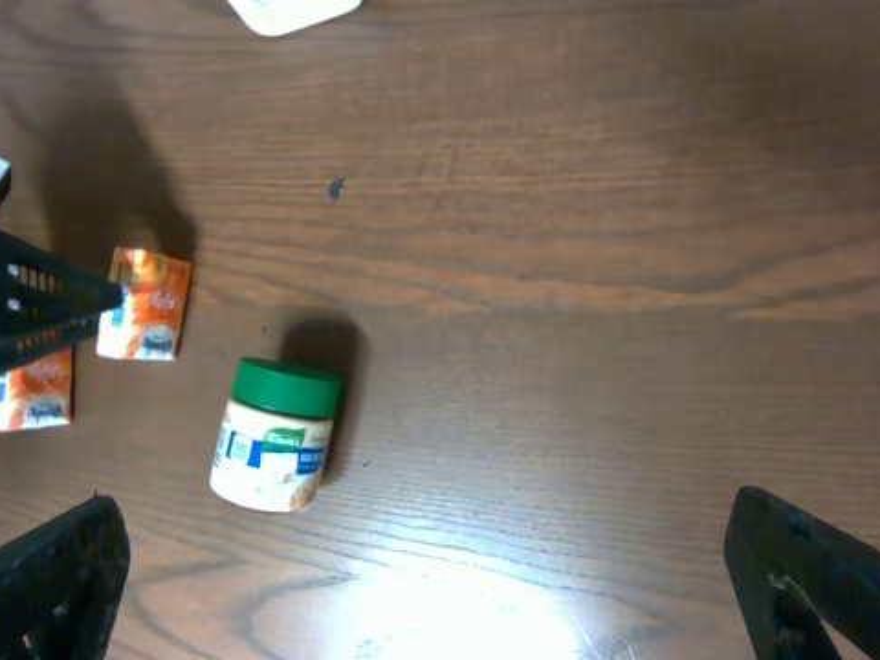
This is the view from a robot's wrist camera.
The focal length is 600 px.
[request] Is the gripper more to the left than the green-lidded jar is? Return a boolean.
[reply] false
